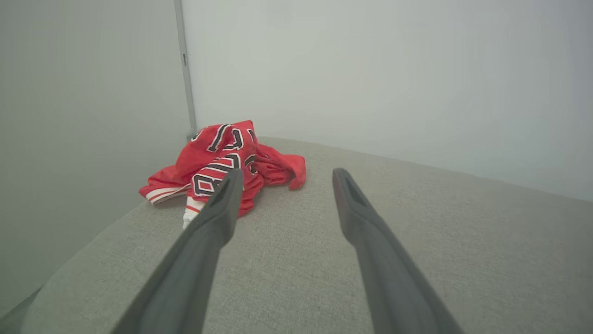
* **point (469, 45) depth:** 20 inches
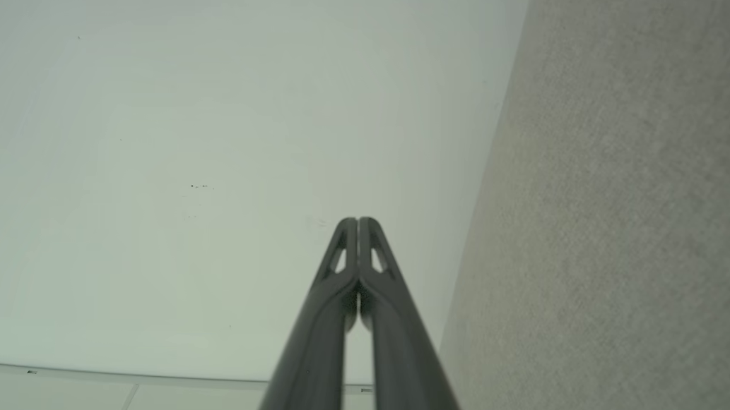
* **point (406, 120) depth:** 24 inches
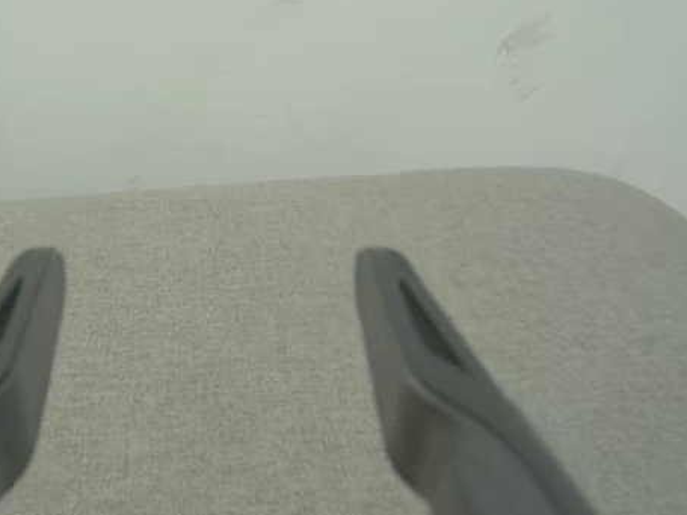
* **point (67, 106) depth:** 24 inches
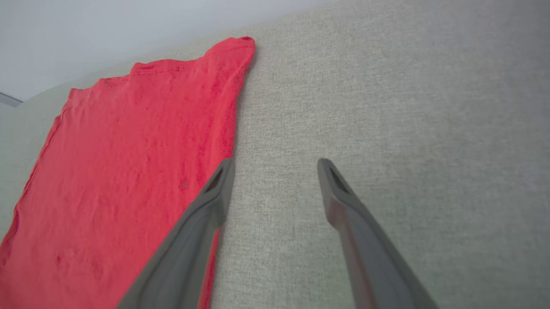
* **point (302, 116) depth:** 7 inches
